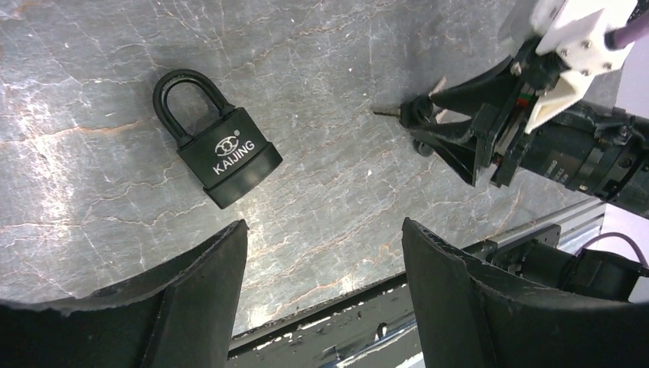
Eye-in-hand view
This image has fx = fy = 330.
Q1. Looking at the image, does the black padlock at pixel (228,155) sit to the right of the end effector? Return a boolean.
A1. False

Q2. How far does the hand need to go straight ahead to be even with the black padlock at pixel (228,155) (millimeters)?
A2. About 74 mm

